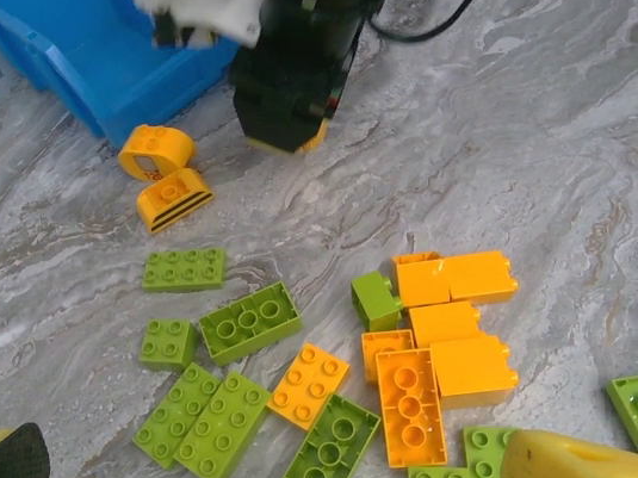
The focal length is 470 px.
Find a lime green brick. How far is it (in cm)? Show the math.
Location: (169, 422)
Edge pixels: (150, 456), (206, 372)
Size in pixels = sqrt((206 - 150)^2 + (456 - 372)^2) = 101 px
Real size ≈ 6.3 cm
Depth = focal length * real size / size in pixels = 470 * 6.3 / 101 = 29.3 cm
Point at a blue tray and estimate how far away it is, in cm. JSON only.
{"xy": [82, 47], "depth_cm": 55.7}
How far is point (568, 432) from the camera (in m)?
0.261
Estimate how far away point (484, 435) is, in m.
0.259
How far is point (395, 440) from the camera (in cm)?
26.6
